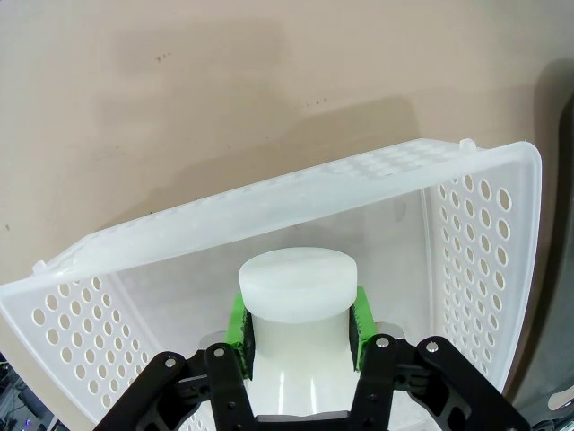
[request] Could you check which is nearer to the camera, the translucent whitish conical flask seen at (299, 292) or the surface at (29, 247)?
(A) the translucent whitish conical flask seen at (299, 292)
(B) the surface at (29, 247)
[reply] (A) the translucent whitish conical flask seen at (299, 292)
[request] Could you check which is nearer to the camera, the surface at (306, 145) or the surface at (269, 301)?
(A) the surface at (306, 145)
(B) the surface at (269, 301)
[reply] (B) the surface at (269, 301)
[request] Report the depth value at the surface at (186, 198).
(A) 16.0 centimetres
(B) 22.4 centimetres
[reply] (A) 16.0 centimetres
